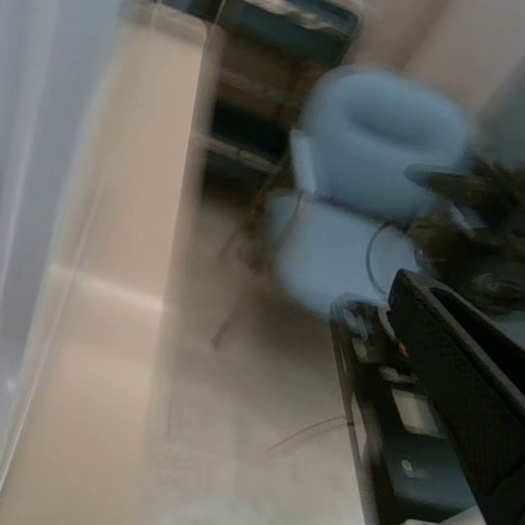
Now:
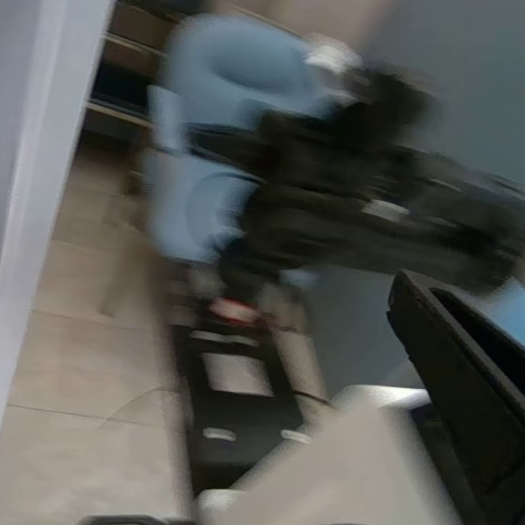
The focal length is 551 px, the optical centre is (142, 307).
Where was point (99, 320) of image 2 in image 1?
[210, 353]
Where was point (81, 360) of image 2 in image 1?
[192, 391]
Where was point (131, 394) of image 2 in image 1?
[238, 429]
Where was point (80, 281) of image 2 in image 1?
[192, 314]
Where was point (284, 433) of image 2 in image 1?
hidden
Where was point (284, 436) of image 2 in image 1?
hidden
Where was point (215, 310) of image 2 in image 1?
[398, 348]
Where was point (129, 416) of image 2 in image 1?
[236, 451]
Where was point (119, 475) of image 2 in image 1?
[225, 510]
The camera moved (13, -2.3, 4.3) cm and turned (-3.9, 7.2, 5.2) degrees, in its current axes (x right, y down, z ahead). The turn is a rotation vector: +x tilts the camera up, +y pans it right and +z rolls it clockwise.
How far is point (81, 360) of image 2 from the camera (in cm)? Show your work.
Match in image 1: (192, 391)
Lens distortion: small
Corrected for the turn = (192, 391) rotated by (3.9, -7.2, -5.2) degrees = (128, 351)
Disparity in x = 128 - 81 = 47 px
Pixels from centre = 128 - 142 = -14 px
Depth = (focal length × move right - pixels from centre × move ahead) / disparity = (551 × 13 - (-14) × 4.3) / 47 = (7163 - (-60.2)) / 47 = 7223.2 / 47 = 153.7 cm
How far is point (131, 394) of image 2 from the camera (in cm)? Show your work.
Match in image 1: (238, 429)
Lens distortion: small
Corrected for the turn = (238, 429) rotated by (3.9, -7.2, -5.2) degrees = (176, 383)
Disparity in x = 176 - 131 = 45 px
Pixels from centre = 176 - 142 = 34 px
Depth = (focal length × move right - pixels from centre × move ahead) / disparity = (551 × 13 - 34 × 4.3) / 45 = (7163 - 146.2) / 45 = 7016.8 / 45 = 155.9 cm
